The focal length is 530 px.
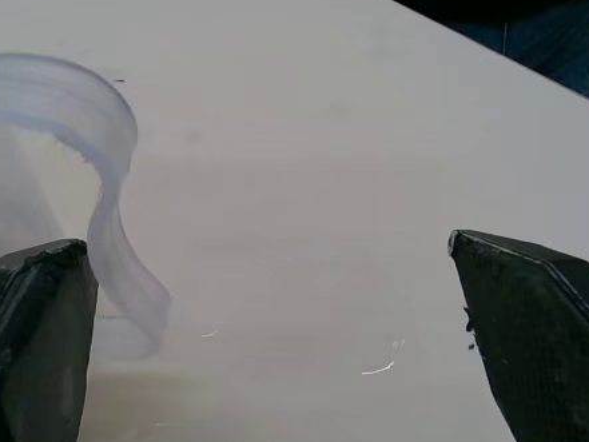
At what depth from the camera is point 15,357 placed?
58 millimetres

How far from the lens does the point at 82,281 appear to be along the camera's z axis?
8.5 centimetres

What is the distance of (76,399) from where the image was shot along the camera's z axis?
7.6 cm

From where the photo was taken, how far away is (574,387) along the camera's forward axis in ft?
0.222

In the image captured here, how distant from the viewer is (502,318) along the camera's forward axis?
83 mm

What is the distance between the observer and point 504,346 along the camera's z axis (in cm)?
8.3

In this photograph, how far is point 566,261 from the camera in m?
0.077

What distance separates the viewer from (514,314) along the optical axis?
8.0cm

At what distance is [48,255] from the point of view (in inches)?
3.00
